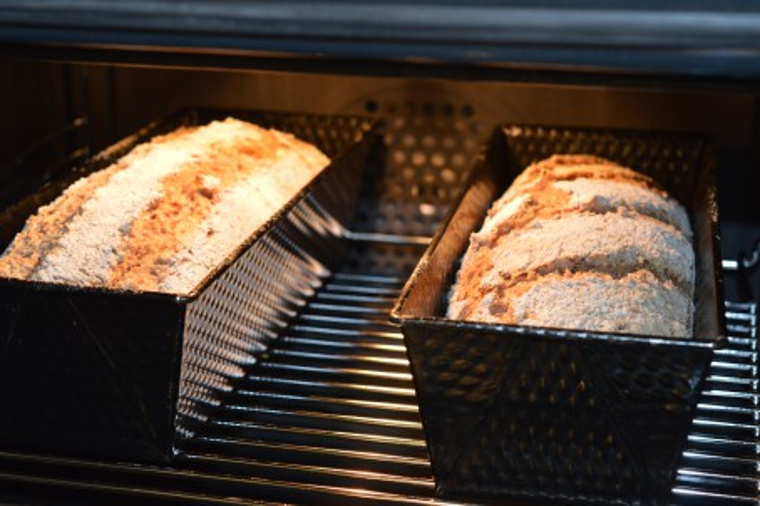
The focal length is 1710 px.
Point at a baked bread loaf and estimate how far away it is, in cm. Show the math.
Position in the image: (581, 253)
Edge pixels: (464, 255), (693, 252)
Size in the image = √((693 − 464)² + (255 − 252)²) = 229 px
True size ≈ 10.5 cm
Distance = focal length × true size ÷ size in the image = 1710 × 10.5 ÷ 229 = 78.4 cm
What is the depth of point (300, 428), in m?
0.767
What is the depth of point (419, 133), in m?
0.921
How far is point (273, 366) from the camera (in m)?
0.824
